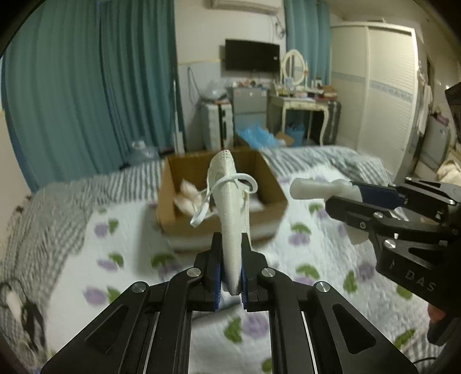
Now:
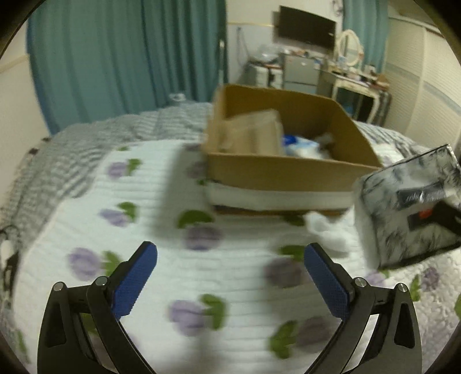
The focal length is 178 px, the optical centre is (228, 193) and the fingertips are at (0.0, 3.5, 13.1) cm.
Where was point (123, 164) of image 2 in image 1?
[104, 224]
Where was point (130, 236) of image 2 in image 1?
[121, 275]
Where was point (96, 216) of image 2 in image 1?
[95, 264]
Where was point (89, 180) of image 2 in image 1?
[82, 239]
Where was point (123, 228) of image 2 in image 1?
[115, 271]
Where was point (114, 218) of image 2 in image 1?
[107, 265]
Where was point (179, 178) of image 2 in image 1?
[148, 231]
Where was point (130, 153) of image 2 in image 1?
[107, 214]
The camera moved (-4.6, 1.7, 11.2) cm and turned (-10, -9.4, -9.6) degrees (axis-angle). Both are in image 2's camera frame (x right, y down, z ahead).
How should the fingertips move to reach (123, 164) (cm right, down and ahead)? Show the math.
In image 1: (104, 224)
Lens distortion: too large to triangulate
Depth by eye ≈ 26.6 cm
Right of the camera ≈ -18.2 cm
Down from the camera ≈ -5.1 cm
From the fingertips = (right, down, depth) - fingertips = (-18.2, -5.1, 26.6) - (0.0, 3.5, 13.1) = (-18.2, -8.6, 13.5) cm
Between the fingers? no
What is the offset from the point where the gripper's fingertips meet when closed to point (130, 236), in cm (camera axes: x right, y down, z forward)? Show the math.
In image 1: (121, 275)
Lens distortion: too large to triangulate
Depth by eye ≈ 19.6 cm
Right of the camera ≈ -12.4 cm
Down from the camera ≈ 5.5 cm
From the fingertips = (right, down, depth) - fingertips = (-12.4, 5.5, 19.6) - (0.0, 3.5, 13.1) = (-12.4, 2.0, 6.5) cm
Between the fingers? no
